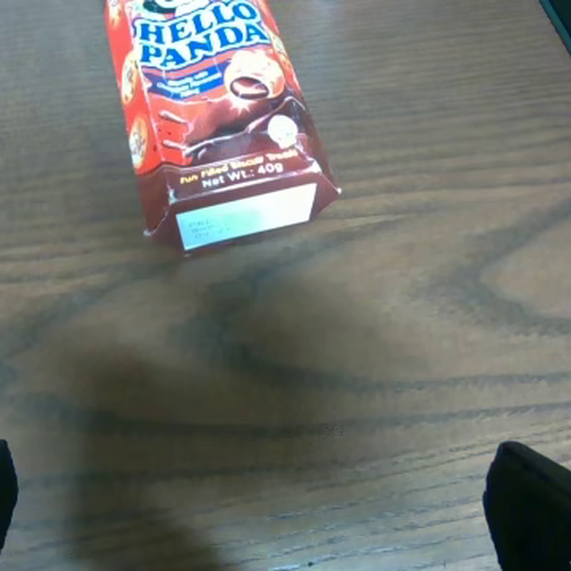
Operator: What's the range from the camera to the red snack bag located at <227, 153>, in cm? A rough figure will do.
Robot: 19
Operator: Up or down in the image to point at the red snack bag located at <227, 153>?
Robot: up
